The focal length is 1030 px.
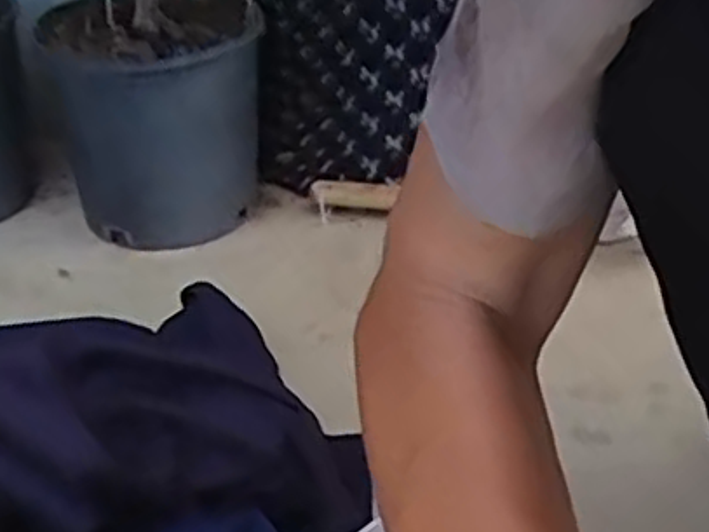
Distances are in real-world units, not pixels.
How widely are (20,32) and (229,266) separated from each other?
34.0 centimetres

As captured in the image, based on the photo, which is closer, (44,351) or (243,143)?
(44,351)

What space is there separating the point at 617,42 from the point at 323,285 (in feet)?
2.376

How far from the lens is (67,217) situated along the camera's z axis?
1132mm

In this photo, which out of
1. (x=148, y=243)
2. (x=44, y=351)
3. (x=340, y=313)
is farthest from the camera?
(x=148, y=243)

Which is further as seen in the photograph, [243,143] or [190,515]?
[243,143]

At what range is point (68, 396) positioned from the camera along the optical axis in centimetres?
65.6

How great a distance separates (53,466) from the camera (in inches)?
24.46

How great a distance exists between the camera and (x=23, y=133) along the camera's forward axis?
1220mm

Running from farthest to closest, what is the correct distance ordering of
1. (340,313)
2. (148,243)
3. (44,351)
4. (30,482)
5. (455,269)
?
(148,243)
(340,313)
(44,351)
(30,482)
(455,269)

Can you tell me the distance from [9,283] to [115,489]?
1.472 ft

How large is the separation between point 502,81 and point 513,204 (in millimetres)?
37

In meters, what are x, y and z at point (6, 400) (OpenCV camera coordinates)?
(-0.217, 0.084, 0.643)

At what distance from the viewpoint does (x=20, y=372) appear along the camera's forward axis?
661 mm

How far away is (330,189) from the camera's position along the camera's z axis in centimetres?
108.0

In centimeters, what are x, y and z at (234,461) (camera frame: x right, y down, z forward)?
(-7.4, 12.1, 63.9)

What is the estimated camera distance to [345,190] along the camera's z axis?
3.546 ft

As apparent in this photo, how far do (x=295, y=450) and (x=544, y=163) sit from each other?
0.391 meters

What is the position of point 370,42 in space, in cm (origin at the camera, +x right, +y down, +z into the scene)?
(1.6, -22.1, 102.3)

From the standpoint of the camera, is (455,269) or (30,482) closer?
(455,269)

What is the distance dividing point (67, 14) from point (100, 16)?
33 millimetres

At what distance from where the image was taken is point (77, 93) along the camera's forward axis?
2.995 feet

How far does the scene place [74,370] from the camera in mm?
677
